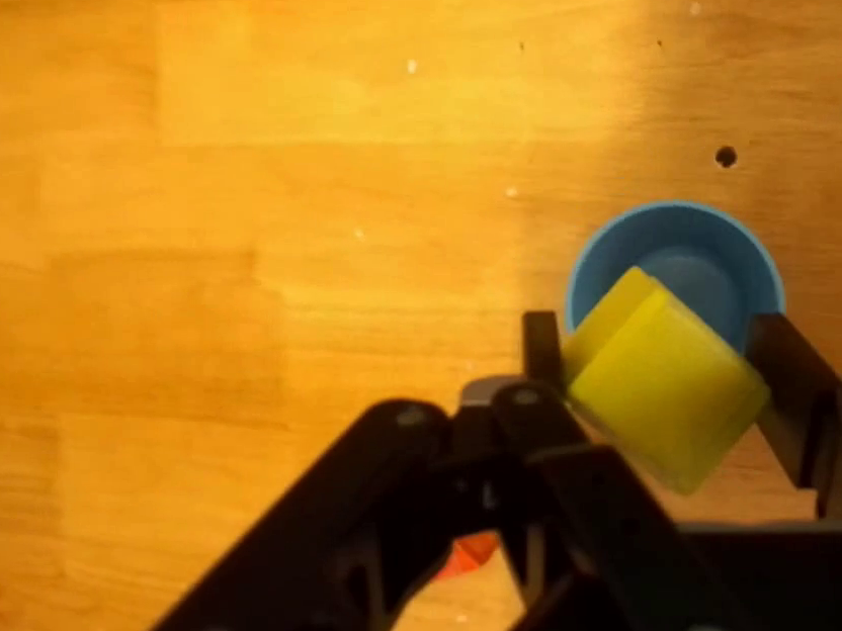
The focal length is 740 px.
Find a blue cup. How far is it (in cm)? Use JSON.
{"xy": [677, 238], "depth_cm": 30.8}
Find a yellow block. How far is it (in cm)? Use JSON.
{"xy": [669, 389], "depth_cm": 14.7}
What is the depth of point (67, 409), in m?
0.436
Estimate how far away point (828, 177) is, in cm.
32.0
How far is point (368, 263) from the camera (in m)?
0.379
